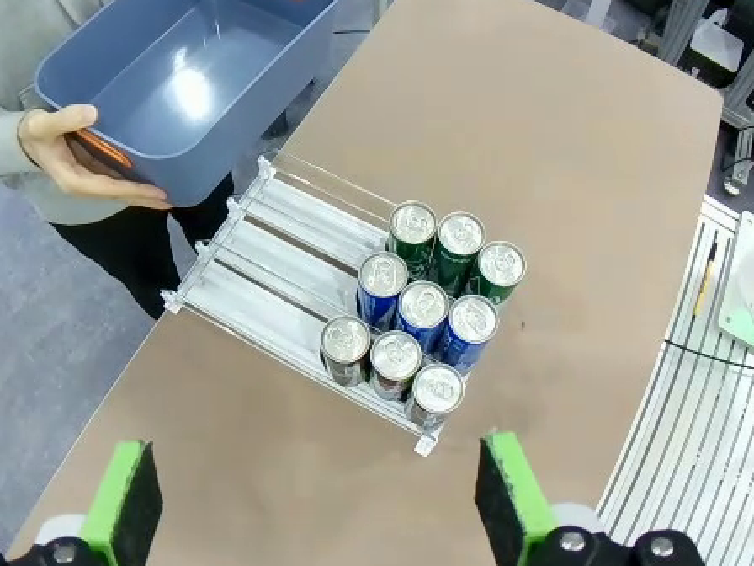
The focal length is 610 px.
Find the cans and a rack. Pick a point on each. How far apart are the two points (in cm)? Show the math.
Cans: pixel (426, 314), depth ≈ 60.1 cm
Rack: pixel (275, 246), depth ≈ 79.3 cm
Difference in the image plane ≈ 18.0 cm
Depth difference = 79.3 - 60.1 = 19.2 cm
Straight-line distance = sqrt(difference in the image plane^2 + depth difference^2) = sqrt(18.0^2 + 19.2^2) = 26.3 cm
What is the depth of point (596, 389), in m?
0.694
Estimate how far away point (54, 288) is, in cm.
178.0
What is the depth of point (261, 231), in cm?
80.3
